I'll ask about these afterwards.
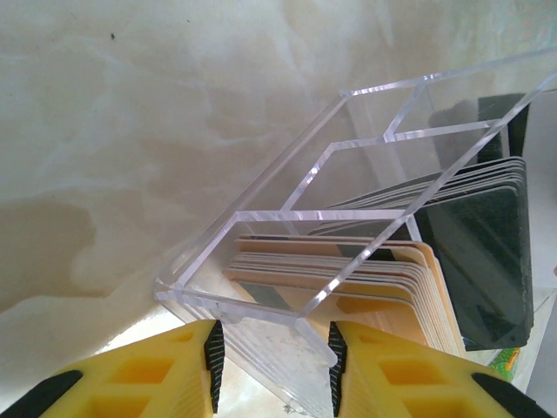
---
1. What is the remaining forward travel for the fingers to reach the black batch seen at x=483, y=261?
0.008 m.
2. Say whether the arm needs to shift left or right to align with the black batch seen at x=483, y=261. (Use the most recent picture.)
Right.
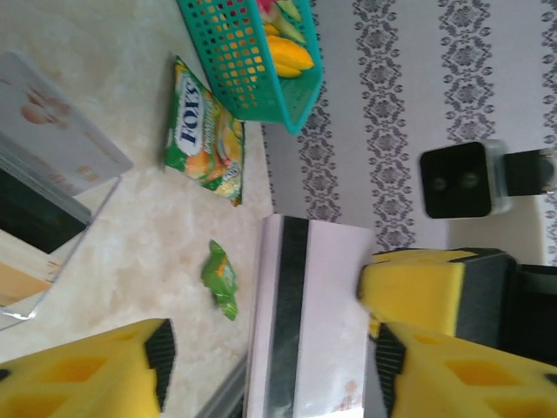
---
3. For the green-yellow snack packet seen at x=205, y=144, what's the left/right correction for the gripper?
0.080 m left.
